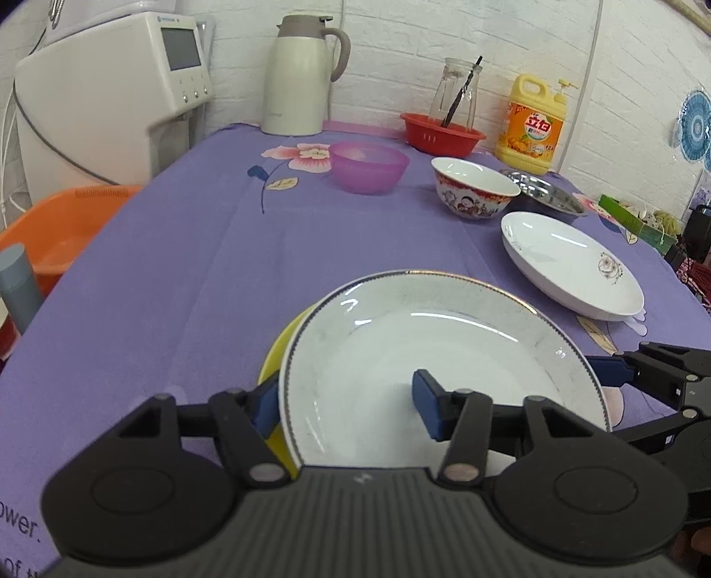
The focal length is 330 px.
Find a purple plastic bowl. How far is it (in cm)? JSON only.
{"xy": [361, 167], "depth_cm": 34.7}
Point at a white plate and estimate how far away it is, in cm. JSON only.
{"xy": [354, 354], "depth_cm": 17.1}
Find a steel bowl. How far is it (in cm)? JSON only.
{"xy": [539, 203], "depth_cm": 36.4}
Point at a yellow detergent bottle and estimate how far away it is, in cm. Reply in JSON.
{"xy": [534, 119], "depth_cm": 60.7}
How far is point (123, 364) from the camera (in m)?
0.152
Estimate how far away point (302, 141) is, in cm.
55.3
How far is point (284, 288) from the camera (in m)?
0.226
